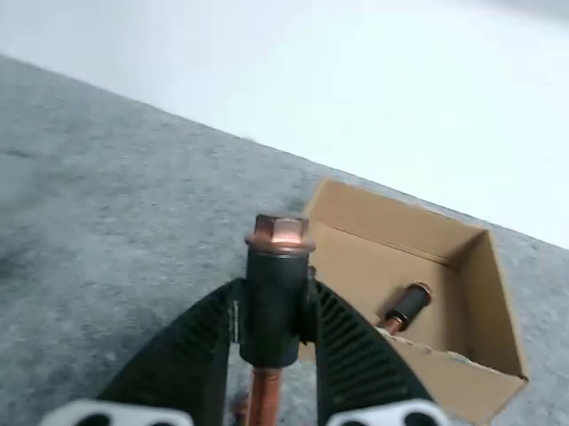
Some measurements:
Question: Is point x=263, y=60 at a shallower depth than point x=230, y=274? Reply YES or NO.
Answer: NO

Question: How far away does the black sleeve at x=268, y=303 sit from the point where this was shot?
Answer: I'd estimate 11.6 centimeters.

Question: What's the camera's distance to point x=50, y=100?
Answer: 47.5 centimeters, roughly.

Question: camera to point x=39, y=191 distance pls
Answer: 33.4 centimeters.

